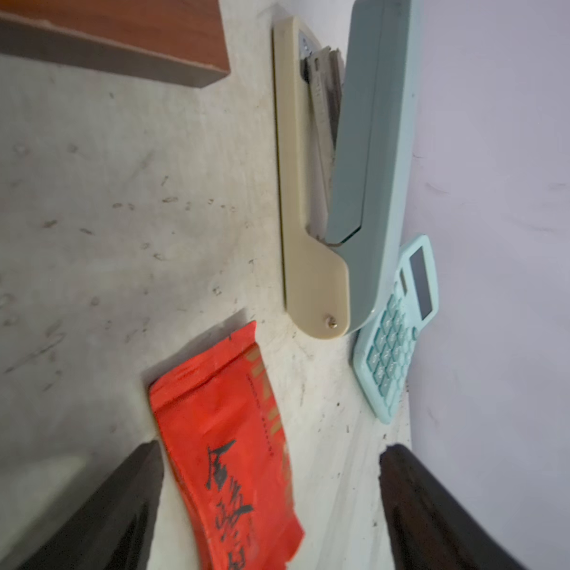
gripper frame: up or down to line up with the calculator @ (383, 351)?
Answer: down
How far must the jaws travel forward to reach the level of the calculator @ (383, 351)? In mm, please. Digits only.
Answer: 158
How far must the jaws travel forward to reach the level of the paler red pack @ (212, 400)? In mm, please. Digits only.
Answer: 22
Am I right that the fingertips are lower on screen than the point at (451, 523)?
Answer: no
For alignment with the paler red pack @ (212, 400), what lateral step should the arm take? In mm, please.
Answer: left: 23
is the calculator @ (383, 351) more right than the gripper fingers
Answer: yes
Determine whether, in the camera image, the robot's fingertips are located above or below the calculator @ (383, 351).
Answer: below
